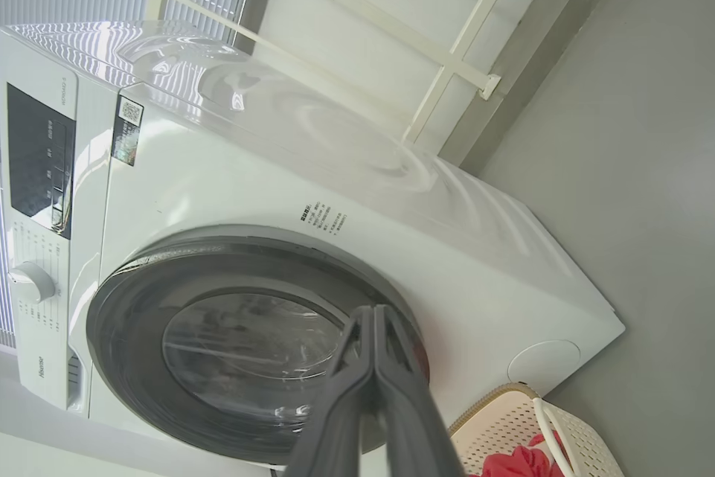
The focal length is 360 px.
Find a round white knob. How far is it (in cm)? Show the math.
Position in the image: (32, 285)
Edge pixels: (21, 264), (39, 301)
Size in pixels = √((39 - 21)² + (301 - 264)²) = 41 px
True size ≈ 5.1 cm
Depth = focal length · true size / size in pixels = 360 · 5.1 / 41 = 44.8 cm
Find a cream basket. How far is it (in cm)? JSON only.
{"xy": [512, 415], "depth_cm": 53.6}
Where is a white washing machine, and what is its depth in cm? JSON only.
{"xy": [224, 214], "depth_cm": 40.7}
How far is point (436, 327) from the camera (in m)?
0.49
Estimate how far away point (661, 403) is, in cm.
46.3
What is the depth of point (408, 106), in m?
1.25
